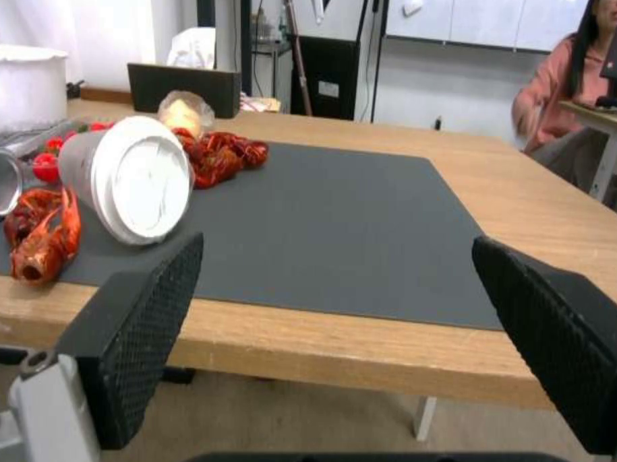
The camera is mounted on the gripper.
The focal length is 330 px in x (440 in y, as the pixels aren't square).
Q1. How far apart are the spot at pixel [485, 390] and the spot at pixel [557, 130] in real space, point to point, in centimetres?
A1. 178.8 cm

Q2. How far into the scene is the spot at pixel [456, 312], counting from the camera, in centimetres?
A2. 25.3 cm

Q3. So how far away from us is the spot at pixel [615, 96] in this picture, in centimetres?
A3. 119.8 cm

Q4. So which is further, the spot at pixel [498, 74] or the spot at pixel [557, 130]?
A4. The spot at pixel [498, 74]

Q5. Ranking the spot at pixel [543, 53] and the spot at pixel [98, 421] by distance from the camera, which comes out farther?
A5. The spot at pixel [543, 53]

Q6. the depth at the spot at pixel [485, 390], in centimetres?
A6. 21.1 cm

